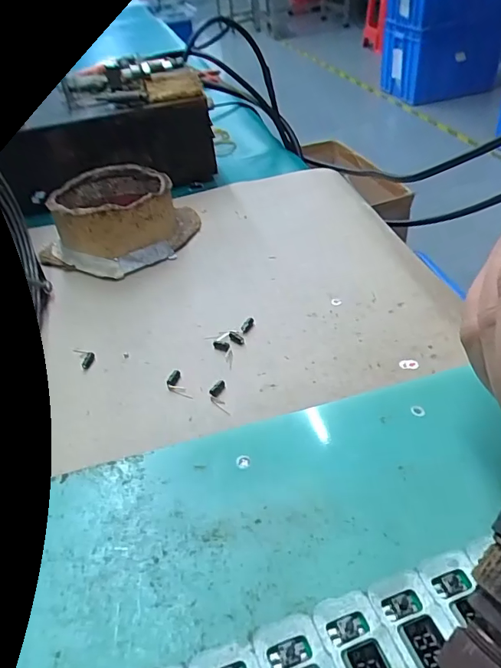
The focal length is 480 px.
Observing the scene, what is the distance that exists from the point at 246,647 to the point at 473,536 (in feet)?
0.243

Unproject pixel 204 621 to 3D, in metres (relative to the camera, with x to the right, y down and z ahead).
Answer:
(-0.012, 0.074, 0.124)

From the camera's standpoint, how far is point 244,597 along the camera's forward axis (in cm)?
12.9

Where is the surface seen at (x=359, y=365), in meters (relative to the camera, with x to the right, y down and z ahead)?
(0.055, 0.016, 0.242)

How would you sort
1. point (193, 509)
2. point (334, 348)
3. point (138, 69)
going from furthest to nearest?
point (138, 69) > point (334, 348) > point (193, 509)

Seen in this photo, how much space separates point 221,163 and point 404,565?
0.412m

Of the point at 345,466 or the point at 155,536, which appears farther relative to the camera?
the point at 345,466

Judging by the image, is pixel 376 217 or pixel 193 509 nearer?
pixel 193 509

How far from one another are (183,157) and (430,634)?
1.243 ft

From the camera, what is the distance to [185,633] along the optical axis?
12.2 centimetres

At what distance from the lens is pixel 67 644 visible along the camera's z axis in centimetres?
11.9

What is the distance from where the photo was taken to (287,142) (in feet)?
1.582

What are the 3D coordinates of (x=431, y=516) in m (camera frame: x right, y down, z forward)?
(0.056, 0.057, 0.150)

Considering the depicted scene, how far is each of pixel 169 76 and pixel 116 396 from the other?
11.89 inches

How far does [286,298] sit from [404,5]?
2.746 m

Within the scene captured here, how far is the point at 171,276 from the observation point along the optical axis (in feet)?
1.053

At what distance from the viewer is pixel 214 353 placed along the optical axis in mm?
259

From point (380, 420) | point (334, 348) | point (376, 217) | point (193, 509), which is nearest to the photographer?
point (193, 509)

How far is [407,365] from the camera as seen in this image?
9.41 inches

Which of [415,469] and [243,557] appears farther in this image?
[415,469]

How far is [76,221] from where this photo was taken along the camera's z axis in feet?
1.019

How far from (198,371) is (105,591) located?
0.434ft

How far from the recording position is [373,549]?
14.1cm
